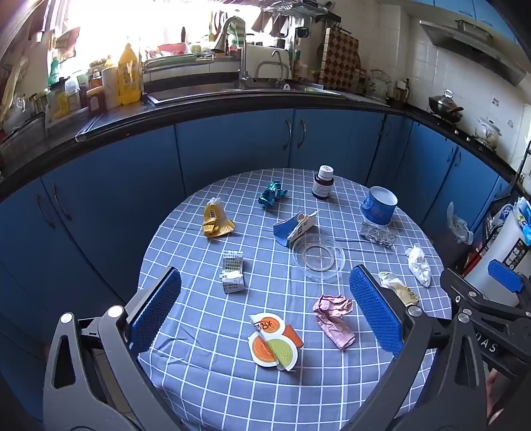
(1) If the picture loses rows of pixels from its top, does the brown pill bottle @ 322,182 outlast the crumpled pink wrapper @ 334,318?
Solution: no
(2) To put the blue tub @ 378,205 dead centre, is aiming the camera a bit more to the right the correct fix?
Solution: yes
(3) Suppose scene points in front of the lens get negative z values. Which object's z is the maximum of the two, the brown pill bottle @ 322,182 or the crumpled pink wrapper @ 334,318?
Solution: the crumpled pink wrapper
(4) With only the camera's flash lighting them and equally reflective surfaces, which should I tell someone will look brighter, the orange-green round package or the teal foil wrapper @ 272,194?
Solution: the orange-green round package
